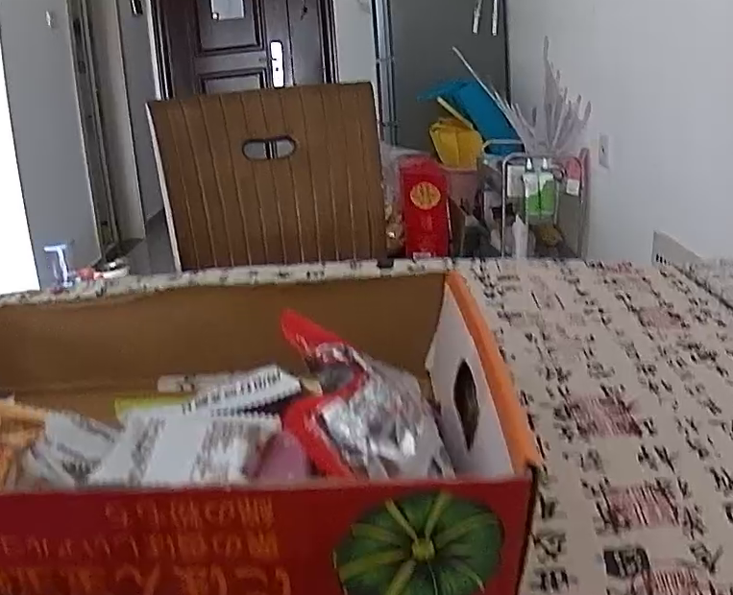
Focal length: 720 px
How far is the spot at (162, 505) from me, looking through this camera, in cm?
The depth is 22.0 centimeters.
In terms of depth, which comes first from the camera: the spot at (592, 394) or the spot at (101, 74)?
Pretty sure it's the spot at (592, 394).
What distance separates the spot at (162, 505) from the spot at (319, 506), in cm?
Straight line: 5.2 centimeters.
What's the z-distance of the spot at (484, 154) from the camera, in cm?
That's 239.1 centimeters.
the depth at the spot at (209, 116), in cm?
I'd estimate 118.6 centimeters.
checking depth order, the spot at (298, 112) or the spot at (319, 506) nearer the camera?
Looks like the spot at (319, 506).
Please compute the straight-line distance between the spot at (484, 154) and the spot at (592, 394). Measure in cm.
205.6 centimeters or so.
